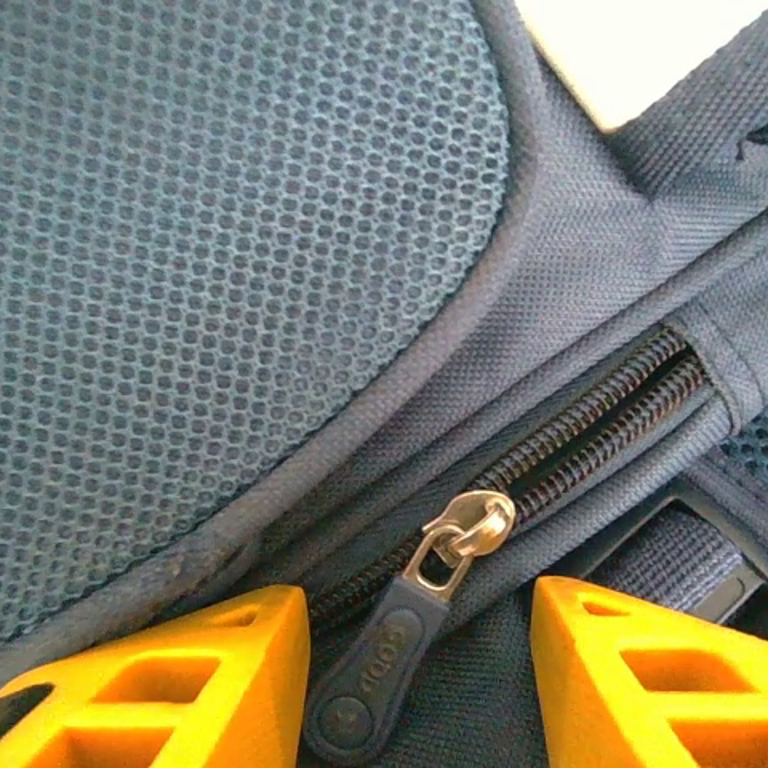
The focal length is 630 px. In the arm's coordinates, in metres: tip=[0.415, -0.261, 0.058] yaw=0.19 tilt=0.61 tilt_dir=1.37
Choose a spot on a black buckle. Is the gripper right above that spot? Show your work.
Black buckle: pixel (759, 572)
Spot straight below the gripper: (414, 607)
Gap right in the image ≈ 0.048 m
Gap up in the image ≈ 0.006 m
Image right, in the arm's axes = (cos(yaw), sin(yaw)) = (cos(0.19), sin(0.19)) = (0.982, 0.189)
Image up, in the arm's axes = (-sin(yaw), cos(yaw)) = (-0.189, 0.982)
Move = gap right × image right + gap up × image up = 0.048 × (0.982, 0.189) + 0.006 × (-0.189, 0.982) = (0.046, 0.015) m
New position = tip + move = (0.415, -0.261) + (0.046, 0.015) = (0.461, -0.246) m
Distance to move = √(0.046² + 0.015²) = 0.048 m
Lined up (within 0.02 m)? 0.048 ≥ 0.02, so no
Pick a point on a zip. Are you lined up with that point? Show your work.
Zip: pixel (591, 424)
Spot straight below the gripper: (414, 607)
Gap right in the image ≈ 0.023 m
Gap up in the image ≈ 0.027 m
Image right, in the arm's axes = (cos(yaw), sin(yaw)) = (cos(0.19), sin(0.19)) = (0.982, 0.189)
Image up, in the arm's axes = (-sin(yaw), cos(yaw)) = (-0.189, 0.982)
Move = gap right × image right + gap up × image up = 0.023 × (0.982, 0.189) + 0.027 × (-0.189, 0.982) = (0.017, 0.031) m
New position = tip + move = (0.415, -0.261) + (0.017, 0.031) = (0.432, -0.230) m
Distance to move = √(0.017² + 0.031²) = 0.035 m
Lined up (within 0.02 m)? 0.035 ≥ 0.02, so no
